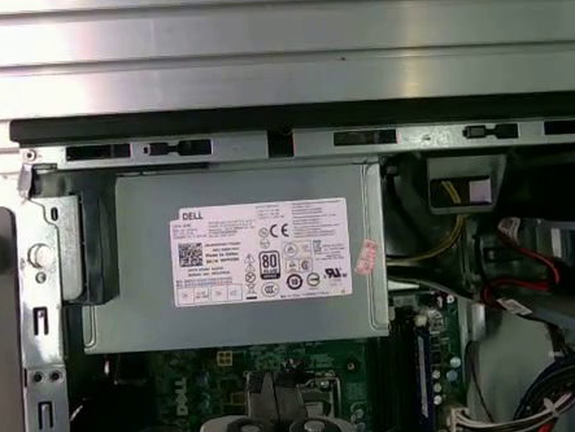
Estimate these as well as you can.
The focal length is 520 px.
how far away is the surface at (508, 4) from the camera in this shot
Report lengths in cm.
40.1 cm
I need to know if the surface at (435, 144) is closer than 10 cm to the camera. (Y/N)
N
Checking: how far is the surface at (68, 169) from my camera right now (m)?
0.206 m
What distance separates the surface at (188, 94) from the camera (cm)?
37.4 cm
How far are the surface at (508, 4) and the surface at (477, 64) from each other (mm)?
53 mm
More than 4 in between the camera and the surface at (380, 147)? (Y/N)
Y
